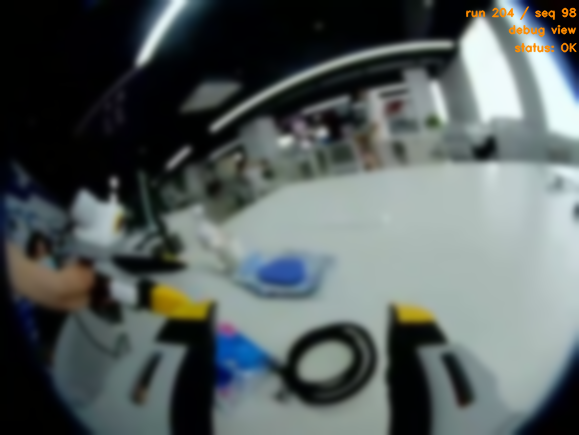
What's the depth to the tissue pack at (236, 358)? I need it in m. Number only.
0.204
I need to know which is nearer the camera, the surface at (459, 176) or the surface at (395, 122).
surface at (459, 176)
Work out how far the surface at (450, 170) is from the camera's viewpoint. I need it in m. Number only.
0.615
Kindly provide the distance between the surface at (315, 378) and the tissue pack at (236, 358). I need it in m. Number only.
0.112
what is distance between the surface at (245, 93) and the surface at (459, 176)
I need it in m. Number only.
4.556
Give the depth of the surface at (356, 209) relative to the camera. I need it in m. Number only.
0.563
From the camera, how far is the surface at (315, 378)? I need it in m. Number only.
0.165
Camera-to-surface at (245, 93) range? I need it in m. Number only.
3.619
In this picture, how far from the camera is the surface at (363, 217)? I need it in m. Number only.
0.505
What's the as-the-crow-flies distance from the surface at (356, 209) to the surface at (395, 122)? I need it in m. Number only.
5.288
